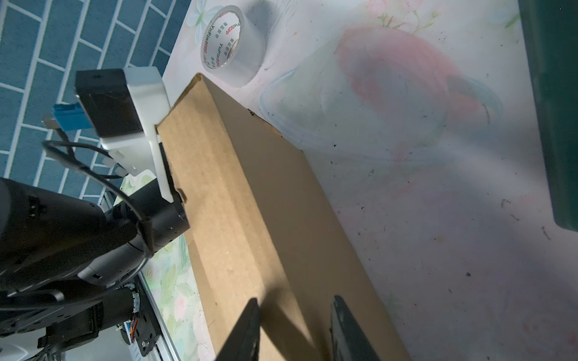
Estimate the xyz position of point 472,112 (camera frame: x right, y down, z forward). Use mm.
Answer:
(166, -58, 190)

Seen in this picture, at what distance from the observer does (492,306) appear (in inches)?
6.62

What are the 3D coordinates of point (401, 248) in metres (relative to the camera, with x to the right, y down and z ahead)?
(0.112, 0.063, 0.207)

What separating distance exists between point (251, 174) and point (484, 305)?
216 millimetres

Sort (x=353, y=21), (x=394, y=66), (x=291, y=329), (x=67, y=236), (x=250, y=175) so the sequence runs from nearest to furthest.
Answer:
(x=291, y=329)
(x=250, y=175)
(x=67, y=236)
(x=394, y=66)
(x=353, y=21)

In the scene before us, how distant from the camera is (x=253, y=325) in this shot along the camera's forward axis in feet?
0.253

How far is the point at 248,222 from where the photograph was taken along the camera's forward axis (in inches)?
4.23

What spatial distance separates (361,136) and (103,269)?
28.1cm

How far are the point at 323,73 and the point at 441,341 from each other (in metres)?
0.292

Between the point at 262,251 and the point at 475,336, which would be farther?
the point at 475,336

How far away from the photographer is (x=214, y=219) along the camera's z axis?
0.119m

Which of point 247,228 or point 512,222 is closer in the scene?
point 247,228

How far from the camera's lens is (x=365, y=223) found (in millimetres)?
227

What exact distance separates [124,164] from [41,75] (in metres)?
0.444

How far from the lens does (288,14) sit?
12.47 inches

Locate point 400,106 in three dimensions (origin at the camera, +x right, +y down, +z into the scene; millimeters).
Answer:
(117, -73, 222)

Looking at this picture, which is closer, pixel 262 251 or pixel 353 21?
pixel 262 251

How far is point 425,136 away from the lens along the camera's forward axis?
0.208 meters

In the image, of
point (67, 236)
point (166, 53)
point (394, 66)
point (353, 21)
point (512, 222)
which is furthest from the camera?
point (166, 53)

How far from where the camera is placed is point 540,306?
0.154 meters

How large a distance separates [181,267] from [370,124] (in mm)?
386

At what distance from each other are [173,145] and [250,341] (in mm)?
120

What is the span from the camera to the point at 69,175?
0.526m
